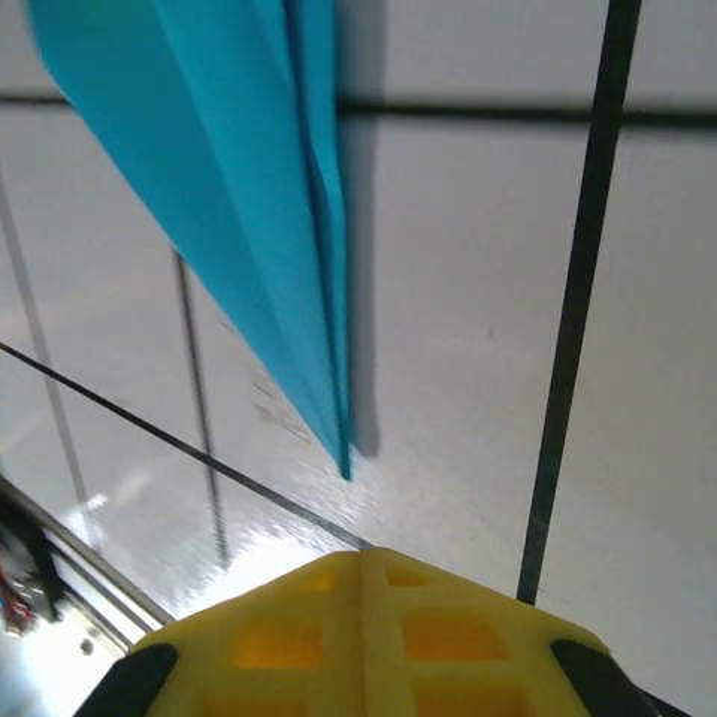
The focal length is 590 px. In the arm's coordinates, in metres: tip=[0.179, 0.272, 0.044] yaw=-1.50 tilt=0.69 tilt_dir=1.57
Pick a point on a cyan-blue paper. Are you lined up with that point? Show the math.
Cyan-blue paper: pixel (205, 97)
Going straight down, the gripper lands at: (469, 480)
Offset right in the image ≈ -0.062 m
Offset up in the image ≈ 0.071 m
Image right, in the arm's axes = (cos(yaw), sin(yaw)) = (cos(-1.50), sin(-1.50)) = (0.071, -0.997)
Image up, in the arm's axes = (-sin(yaw), cos(yaw)) = (0.997, 0.071)
Move = offset right · image right + offset up · image up = -0.062 · (0.071, -0.997) + 0.071 · (0.997, 0.071) = (0.066, 0.067) m
Goal = tip + move = (0.179, 0.272) + (0.066, 0.067) = (0.245, 0.339) m
Length of the move = √(0.066² + 0.067²) = 0.094 m
Lined up (within 0.02 m)? 0.094 ≥ 0.02, so no
